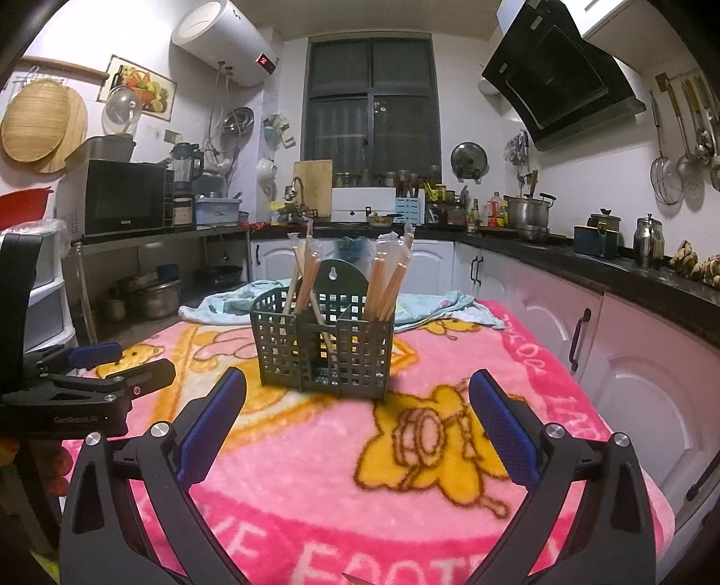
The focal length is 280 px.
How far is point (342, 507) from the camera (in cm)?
17.3
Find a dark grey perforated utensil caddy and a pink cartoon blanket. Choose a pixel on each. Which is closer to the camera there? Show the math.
Dark grey perforated utensil caddy: at (291, 346), depth ≈ 32.7 cm
Pink cartoon blanket: at (316, 488), depth ≈ 19.3 cm
Depths: 19.3 < 32.7
Closer to the camera: pink cartoon blanket
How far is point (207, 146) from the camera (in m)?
1.512
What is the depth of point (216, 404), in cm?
8.3
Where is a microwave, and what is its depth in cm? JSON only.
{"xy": [136, 195], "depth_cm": 71.9}
